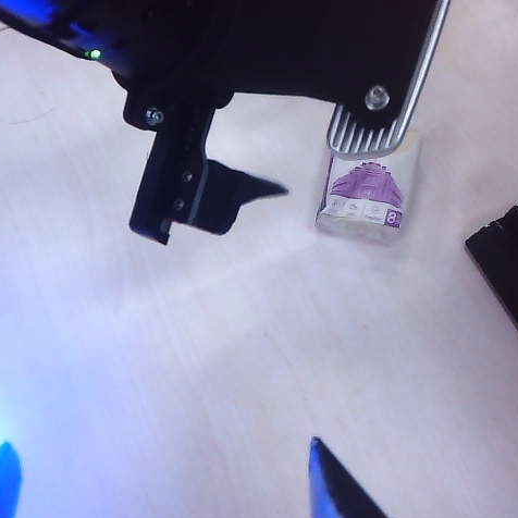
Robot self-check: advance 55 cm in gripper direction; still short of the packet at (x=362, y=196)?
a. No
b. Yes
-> a
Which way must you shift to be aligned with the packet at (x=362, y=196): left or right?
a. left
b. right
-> b
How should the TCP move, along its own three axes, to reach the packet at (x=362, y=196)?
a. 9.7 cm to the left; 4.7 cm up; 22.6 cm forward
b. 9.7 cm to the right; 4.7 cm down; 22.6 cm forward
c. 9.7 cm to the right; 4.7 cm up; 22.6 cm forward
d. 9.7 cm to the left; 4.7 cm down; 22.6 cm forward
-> b
